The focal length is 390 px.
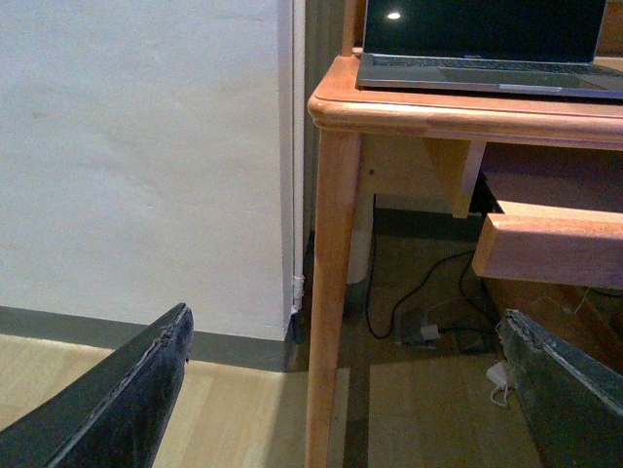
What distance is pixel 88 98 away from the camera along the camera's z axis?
0.678 metres

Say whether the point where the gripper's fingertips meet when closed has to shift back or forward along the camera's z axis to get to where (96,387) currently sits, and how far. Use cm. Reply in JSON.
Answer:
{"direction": "back", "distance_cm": 3.3}

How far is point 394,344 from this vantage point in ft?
3.612

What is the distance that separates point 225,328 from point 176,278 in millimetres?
172

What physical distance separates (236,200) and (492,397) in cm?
78.0

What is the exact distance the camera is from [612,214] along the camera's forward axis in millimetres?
339

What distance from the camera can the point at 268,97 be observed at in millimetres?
654

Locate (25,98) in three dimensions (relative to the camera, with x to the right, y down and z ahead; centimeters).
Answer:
(-51.1, -25.1, 68.9)

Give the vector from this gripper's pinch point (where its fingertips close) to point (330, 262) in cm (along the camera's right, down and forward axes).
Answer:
(1.2, 0.4, 32.6)

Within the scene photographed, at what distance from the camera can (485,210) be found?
0.360 m

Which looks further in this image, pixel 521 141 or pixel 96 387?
pixel 521 141

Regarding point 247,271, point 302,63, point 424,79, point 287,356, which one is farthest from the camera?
point 287,356

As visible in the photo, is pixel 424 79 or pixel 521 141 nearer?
pixel 521 141

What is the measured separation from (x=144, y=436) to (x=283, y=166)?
0.665 m

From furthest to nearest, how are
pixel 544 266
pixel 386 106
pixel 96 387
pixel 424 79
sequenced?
1. pixel 424 79
2. pixel 386 106
3. pixel 544 266
4. pixel 96 387

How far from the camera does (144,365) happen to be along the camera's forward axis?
2.98 inches

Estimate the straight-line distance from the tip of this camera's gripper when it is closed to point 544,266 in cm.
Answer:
24.7

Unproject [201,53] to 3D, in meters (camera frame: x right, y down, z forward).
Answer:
(-0.178, -0.300, 0.622)

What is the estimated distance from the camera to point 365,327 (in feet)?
3.804

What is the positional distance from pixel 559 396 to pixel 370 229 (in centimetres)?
94.2

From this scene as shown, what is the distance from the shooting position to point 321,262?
43.0 centimetres

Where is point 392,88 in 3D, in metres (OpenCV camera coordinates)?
(0.079, -0.146, 0.375)

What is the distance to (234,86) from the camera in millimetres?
646

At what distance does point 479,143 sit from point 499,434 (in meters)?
0.799

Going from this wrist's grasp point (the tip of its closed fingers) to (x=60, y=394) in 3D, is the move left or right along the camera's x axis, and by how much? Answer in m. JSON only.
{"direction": "left", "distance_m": 0.052}

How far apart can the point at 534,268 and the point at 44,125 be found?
81.9 cm

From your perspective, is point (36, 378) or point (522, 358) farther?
point (36, 378)
